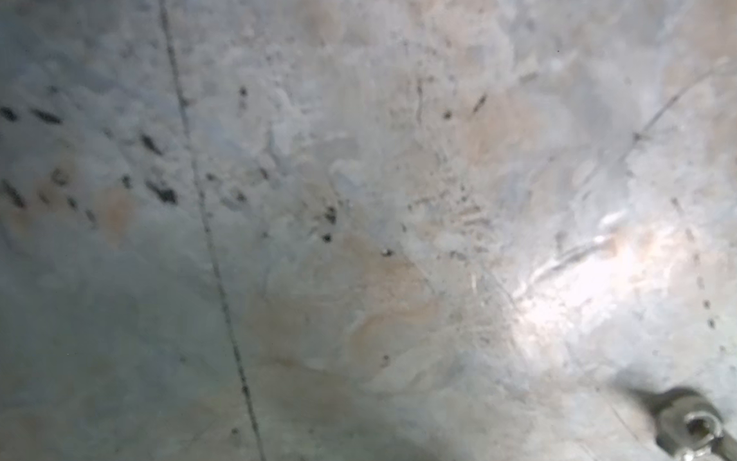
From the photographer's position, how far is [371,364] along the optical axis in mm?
86

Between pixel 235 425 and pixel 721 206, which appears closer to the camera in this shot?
pixel 721 206

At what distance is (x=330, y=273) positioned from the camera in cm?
8.1

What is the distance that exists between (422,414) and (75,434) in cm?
7.0

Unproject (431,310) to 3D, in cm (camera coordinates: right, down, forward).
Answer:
(1.2, 1.5, 8.2)

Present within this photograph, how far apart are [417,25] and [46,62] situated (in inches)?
2.22

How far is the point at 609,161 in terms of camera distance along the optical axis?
7.2cm

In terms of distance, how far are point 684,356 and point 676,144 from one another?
1.68 inches

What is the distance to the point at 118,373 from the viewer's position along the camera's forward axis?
90 millimetres

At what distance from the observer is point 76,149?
8.0 centimetres

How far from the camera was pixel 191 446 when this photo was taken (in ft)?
0.309

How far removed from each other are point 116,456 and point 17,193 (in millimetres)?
51

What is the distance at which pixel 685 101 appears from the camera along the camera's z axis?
2.70 inches

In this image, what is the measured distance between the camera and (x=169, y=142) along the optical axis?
7.8 centimetres

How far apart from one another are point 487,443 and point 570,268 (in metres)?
0.041

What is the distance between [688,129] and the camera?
2.74 inches

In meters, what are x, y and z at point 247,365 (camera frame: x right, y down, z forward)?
(-0.023, 0.025, 0.088)

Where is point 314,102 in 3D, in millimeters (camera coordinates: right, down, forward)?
(-8, -19, 75)

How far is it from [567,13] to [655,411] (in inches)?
3.11
